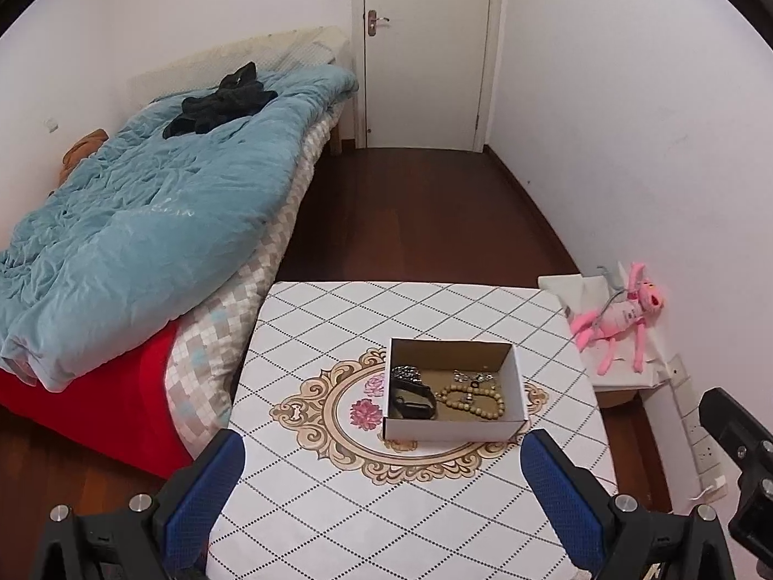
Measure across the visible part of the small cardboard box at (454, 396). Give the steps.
Actual size ≈ 13.6 cm
Edges: (453, 441), (457, 341)
Size in the image = √((457 - 453)² + (441 - 341)²) = 100 px
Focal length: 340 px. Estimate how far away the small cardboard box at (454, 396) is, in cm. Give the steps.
Distance = focal length × actual size / size in the image = 340 × 13.6 / 100 = 46.2 cm
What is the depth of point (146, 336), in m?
0.434
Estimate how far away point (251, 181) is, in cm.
62.5
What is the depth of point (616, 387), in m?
0.749
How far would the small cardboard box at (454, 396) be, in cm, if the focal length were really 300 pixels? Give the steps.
Distance = focal length × actual size / size in the image = 300 × 13.6 / 100 = 40.8 cm
